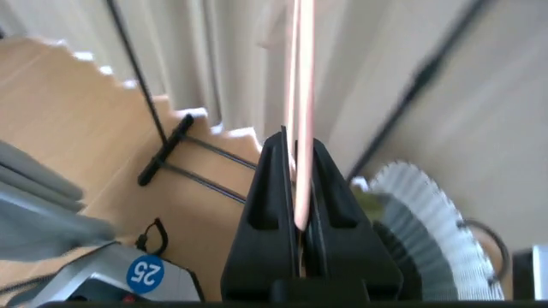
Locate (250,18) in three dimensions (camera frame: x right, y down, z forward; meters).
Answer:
(-0.065, -0.414, 0.840)

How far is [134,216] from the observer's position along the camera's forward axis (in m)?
1.090

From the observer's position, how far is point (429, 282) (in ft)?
2.633

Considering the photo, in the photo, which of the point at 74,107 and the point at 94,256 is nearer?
the point at 94,256

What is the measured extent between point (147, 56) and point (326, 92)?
743 millimetres

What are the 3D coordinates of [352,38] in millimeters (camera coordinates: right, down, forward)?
(234, -336, 802)

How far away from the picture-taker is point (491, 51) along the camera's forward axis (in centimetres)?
69.2

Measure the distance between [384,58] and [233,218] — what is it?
781mm

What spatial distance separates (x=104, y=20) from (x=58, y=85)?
0.512 metres

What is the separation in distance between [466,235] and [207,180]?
2.960ft

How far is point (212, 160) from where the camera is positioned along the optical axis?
3.968 feet

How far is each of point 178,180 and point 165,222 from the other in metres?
0.173

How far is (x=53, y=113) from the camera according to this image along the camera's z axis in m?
1.263

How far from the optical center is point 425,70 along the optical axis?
0.784 meters

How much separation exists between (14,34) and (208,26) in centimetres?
114.8

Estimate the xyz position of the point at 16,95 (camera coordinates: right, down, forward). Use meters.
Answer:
(-1.205, -0.280, 1.293)

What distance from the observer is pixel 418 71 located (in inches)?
31.45

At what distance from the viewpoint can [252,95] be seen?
3.808 ft

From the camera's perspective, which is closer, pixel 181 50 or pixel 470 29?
pixel 470 29

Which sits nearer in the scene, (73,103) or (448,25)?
(448,25)

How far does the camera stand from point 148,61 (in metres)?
1.154
